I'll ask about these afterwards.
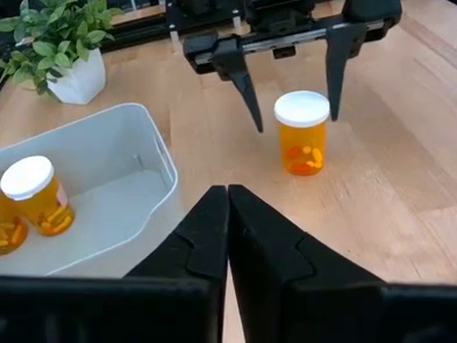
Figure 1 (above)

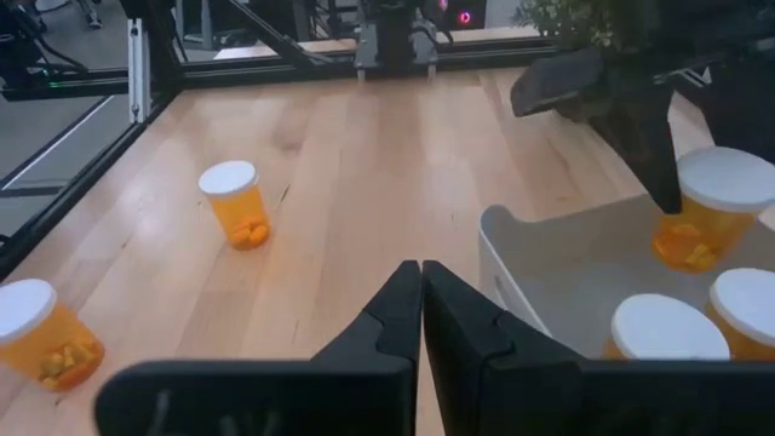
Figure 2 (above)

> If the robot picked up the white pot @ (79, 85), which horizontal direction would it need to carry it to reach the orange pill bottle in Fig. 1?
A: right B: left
A
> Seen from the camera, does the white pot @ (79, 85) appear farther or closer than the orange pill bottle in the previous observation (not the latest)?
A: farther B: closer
A
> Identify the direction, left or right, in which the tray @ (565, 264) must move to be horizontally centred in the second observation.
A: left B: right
A
